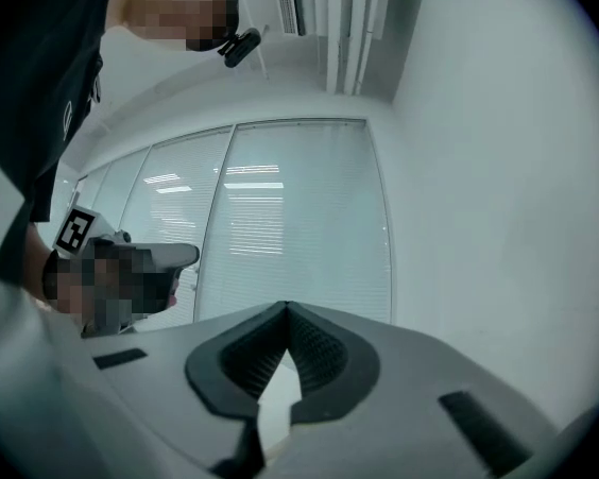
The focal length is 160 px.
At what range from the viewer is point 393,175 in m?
0.907

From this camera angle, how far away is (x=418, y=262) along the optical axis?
778 millimetres

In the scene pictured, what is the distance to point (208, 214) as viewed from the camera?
3.083 ft

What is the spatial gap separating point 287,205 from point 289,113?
862 mm

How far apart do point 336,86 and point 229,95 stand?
1137 mm

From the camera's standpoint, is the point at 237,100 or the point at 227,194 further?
the point at 237,100

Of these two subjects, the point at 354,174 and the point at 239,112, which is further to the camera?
the point at 239,112

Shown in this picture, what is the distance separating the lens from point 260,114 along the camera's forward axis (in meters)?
1.123

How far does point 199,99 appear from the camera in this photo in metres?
1.315

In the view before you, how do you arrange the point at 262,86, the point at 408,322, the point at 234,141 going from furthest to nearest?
the point at 262,86 > the point at 234,141 > the point at 408,322

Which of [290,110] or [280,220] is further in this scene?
[290,110]

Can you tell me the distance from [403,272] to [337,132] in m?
1.047

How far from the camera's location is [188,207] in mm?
966

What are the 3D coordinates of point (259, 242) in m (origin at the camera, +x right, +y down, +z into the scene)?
(-0.223, 0.019, 0.882)

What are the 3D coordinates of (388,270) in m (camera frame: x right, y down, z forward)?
(0.469, 0.167, 0.800)

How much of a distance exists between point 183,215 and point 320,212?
938 millimetres

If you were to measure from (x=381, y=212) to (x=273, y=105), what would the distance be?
4.193 ft

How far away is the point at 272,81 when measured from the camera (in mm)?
1254

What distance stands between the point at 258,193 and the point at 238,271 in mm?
487

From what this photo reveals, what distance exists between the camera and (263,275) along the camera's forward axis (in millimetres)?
836

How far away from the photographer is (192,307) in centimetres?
80.1

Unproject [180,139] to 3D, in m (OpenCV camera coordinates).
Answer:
(-1.189, -0.990, 1.173)

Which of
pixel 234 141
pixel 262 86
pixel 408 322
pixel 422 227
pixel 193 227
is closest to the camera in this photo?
pixel 408 322
